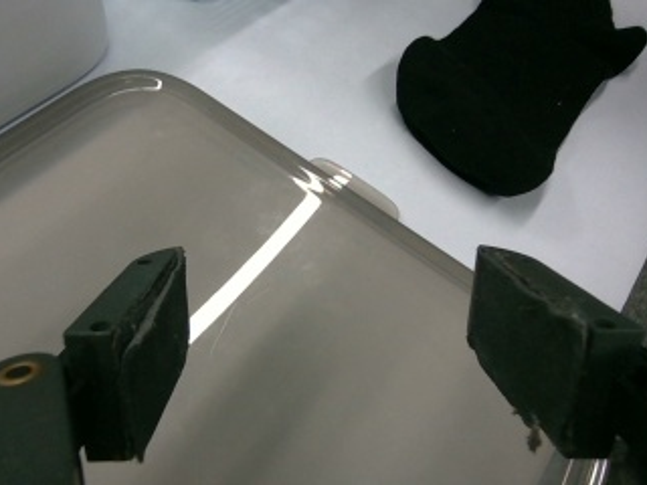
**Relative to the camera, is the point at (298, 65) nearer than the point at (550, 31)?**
Yes

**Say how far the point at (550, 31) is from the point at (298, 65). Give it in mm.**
146 millimeters

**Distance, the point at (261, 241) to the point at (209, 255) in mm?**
20 millimeters

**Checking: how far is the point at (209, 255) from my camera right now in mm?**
158 millimeters

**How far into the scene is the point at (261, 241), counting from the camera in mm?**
164 millimeters

